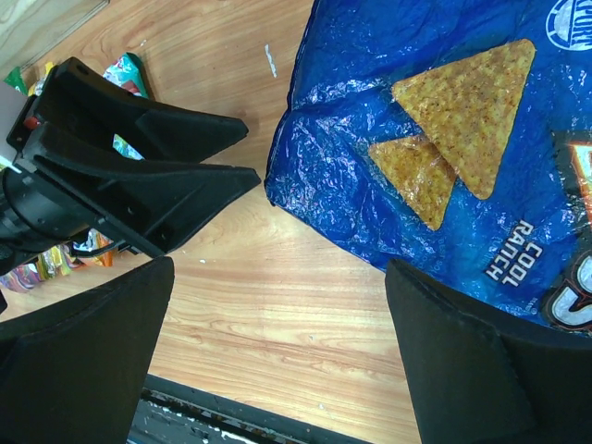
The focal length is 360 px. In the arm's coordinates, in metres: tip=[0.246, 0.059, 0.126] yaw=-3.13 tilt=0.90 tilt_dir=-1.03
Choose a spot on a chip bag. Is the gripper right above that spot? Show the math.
Chip bag: pixel (432, 147)
Where the gripper would land: (363, 234)
Offset right in the picture: about 0.042 m
Offset up in the picture: about 0.053 m
Picture right, in the arm's axes = (cos(yaw), sin(yaw)) = (cos(-3.13), sin(-3.13)) = (-1.000, -0.012)
Picture up, in the arm's axes = (-sin(yaw), cos(yaw)) = (0.012, -1.000)
Move = offset right * picture right + offset up * picture up = 0.042 * (-1.000, -0.012) + 0.053 * (0.012, -1.000) = (-0.041, -0.054) m
Goal = tip + move = (0.246, 0.059) + (-0.041, -0.054) = (0.205, 0.005) m
Distance to move = sqrt((-0.041)^2 + (-0.054)^2) = 0.068 m
Lined up (within 0.02 m)? 0.068 >= 0.02, so no
